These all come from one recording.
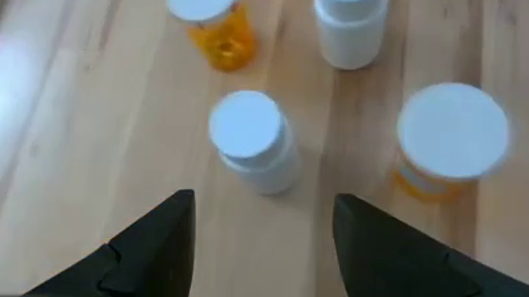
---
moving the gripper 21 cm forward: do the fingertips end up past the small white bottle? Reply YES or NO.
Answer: YES
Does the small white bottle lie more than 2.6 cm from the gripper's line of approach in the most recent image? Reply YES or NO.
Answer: NO
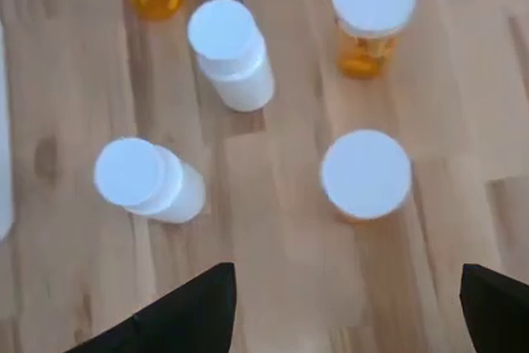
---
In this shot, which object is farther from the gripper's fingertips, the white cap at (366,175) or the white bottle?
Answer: white bottle
